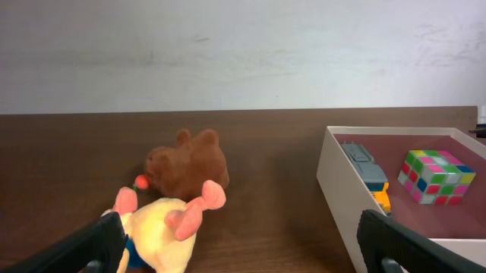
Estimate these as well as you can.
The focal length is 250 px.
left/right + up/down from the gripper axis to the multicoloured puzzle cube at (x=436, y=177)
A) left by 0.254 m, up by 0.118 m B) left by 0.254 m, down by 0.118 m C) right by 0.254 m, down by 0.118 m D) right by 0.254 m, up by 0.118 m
C
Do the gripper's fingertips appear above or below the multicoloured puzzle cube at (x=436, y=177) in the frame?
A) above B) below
B
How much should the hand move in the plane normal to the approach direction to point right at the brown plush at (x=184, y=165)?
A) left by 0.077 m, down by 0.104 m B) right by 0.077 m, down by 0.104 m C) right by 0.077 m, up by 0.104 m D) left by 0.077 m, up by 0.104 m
A
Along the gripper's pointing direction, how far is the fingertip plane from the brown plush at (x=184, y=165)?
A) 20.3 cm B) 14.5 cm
A
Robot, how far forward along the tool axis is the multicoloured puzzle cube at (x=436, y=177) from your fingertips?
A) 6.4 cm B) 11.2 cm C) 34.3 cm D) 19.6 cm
D
